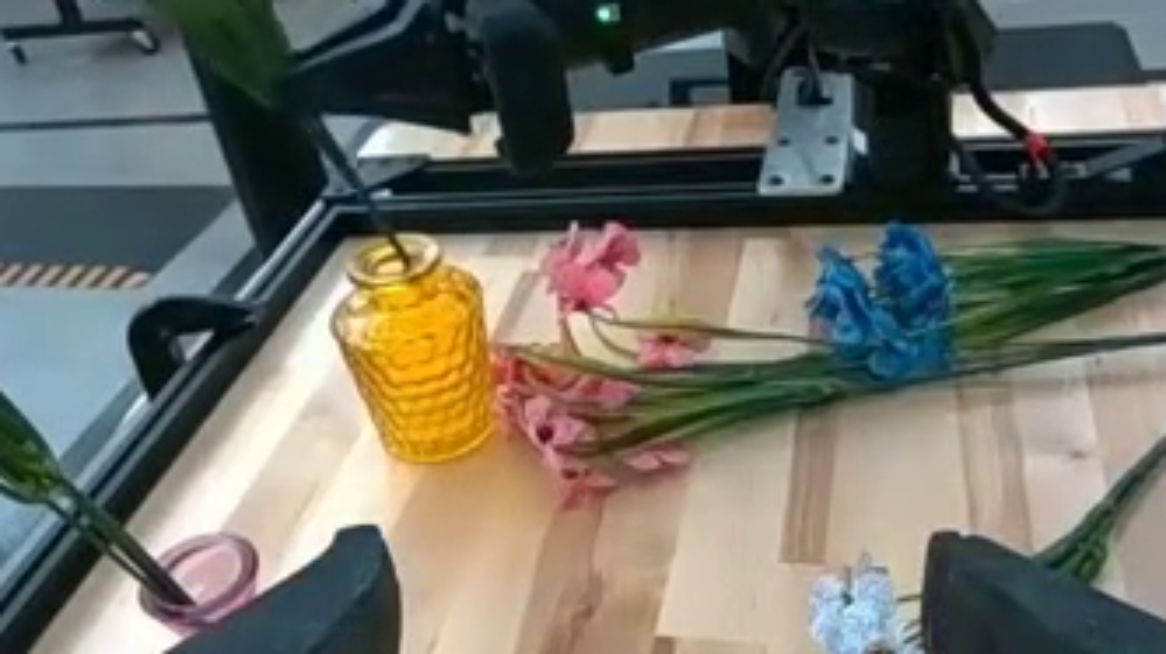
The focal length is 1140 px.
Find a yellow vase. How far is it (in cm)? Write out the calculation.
Location: (407, 316)
Edges: (398, 254), (430, 458)
Span in the image = √((430 − 398)² + (458 − 254)²) = 206 px
Real span ≈ 10.0 cm
Depth = focal length × real span ÷ span in the image = 1140 × 10.0 ÷ 206 = 55.3 cm
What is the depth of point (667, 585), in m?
0.465
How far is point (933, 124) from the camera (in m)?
0.648
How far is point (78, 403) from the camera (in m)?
2.305
